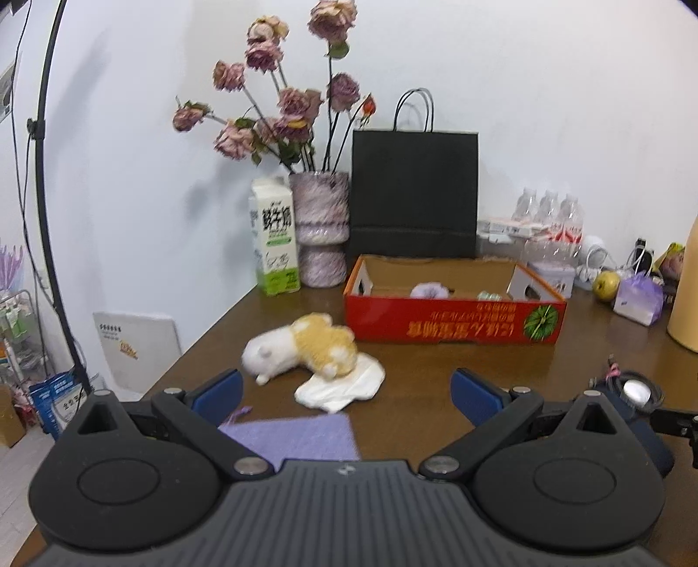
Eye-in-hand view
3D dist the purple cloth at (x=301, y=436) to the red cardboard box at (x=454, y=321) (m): 0.256
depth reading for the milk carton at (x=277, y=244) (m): 0.621
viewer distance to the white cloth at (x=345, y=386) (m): 0.335
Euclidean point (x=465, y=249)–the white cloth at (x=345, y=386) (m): 0.411
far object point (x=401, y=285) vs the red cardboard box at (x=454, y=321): point (x=401, y=285)
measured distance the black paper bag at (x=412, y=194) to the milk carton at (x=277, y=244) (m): 0.280
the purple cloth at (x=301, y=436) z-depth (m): 0.275
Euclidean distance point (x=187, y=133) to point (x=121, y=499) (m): 0.895
